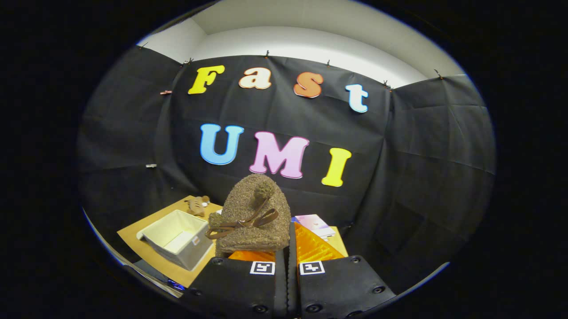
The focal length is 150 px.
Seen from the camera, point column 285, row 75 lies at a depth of 83.7 cm.
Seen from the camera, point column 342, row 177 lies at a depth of 97.0 cm.
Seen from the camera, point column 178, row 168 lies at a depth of 97.8 cm.
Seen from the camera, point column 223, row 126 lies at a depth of 90.0 cm.
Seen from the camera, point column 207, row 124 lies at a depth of 89.1 cm.
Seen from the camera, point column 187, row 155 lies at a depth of 93.9 cm.
